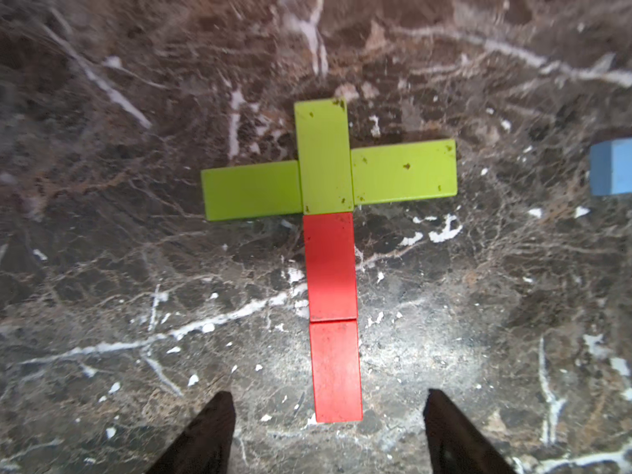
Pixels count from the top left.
Prompt: From the camera's view, which way would the lime-green crossbar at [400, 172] have to be slid to move it away from the gripper, right or left?
(A) left
(B) right
Response: B

Prompt: Suppose the picture is rotated 360 degrees. Which side of the gripper would the lime-green crossbar then be on, left or right?
(A) right
(B) left
Response: A

